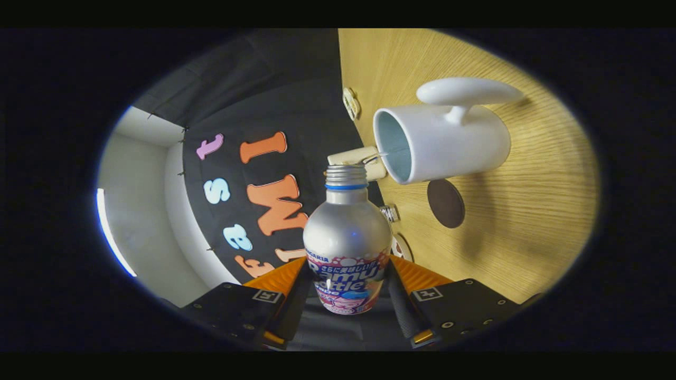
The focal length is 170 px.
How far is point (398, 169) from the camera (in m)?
0.120
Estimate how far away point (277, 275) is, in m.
0.103
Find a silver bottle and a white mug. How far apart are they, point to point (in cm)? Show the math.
Silver bottle: pixel (346, 231), depth ≈ 9.9 cm
White mug: pixel (442, 138), depth ≈ 7.2 cm
Offset in the image plane ≈ 7.5 cm
Depth offset = 9.9 - 7.2 = 2.7 cm
Straight-line distance = √(offset in the image plane² + depth offset²) = √(7.5² + 2.7²) = 8.0 cm
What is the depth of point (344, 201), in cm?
10.8
